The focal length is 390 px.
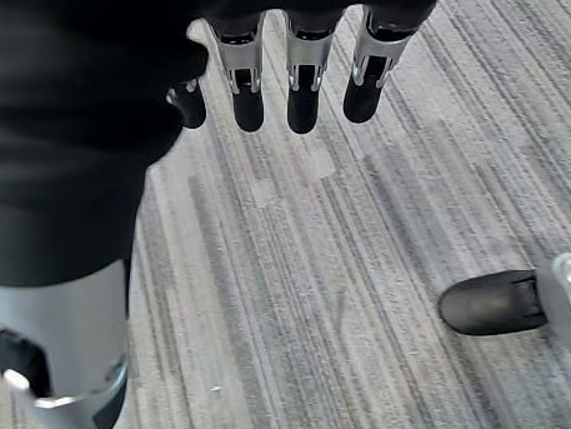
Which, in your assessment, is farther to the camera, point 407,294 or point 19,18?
point 407,294

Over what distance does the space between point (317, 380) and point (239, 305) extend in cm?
15.0

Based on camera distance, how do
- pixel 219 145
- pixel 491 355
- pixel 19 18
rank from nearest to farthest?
1. pixel 19 18
2. pixel 491 355
3. pixel 219 145

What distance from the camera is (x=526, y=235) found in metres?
0.49

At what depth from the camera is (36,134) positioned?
4.3cm

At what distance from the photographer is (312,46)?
0.451ft

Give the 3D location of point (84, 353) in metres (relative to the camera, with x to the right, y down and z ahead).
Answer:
(-0.032, 0.022, 0.061)

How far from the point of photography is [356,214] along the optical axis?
55.2 cm

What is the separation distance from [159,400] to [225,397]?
0.360 ft

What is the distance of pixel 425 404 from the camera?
476 mm

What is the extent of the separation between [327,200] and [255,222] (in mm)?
114

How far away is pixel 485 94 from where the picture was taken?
1.787ft

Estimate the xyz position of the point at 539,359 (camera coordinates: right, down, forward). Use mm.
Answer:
(282, 162, 452)

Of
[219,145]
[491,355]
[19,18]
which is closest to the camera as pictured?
[19,18]

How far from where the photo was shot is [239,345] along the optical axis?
1.831 ft

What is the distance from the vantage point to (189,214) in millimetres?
637

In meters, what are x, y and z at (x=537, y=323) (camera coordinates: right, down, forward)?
(0.274, 0.119, 0.443)

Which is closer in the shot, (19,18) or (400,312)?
(19,18)

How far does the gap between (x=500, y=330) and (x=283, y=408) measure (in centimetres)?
28.3

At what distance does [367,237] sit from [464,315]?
148mm

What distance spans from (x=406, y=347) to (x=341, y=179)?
23.7 centimetres

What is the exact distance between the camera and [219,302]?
0.58 metres
